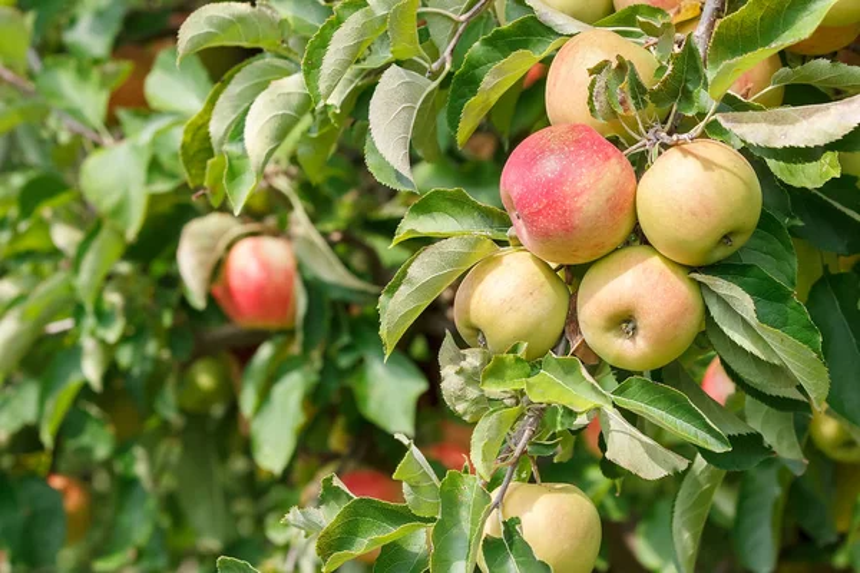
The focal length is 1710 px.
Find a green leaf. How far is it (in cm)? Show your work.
Position in the image: (767, 324)
Endpoints: (711, 268), (829, 386)
Apparent size = sqrt((829 - 711)^2 + (386 - 268)^2) = 167 px
Physical size ≈ 8.5 cm
Depth = focal length * physical size / apparent size = 1710 * 8.5 / 167 = 87.0 cm
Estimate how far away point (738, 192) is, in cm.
86.7
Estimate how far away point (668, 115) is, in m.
0.928
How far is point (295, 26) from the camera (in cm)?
108.2
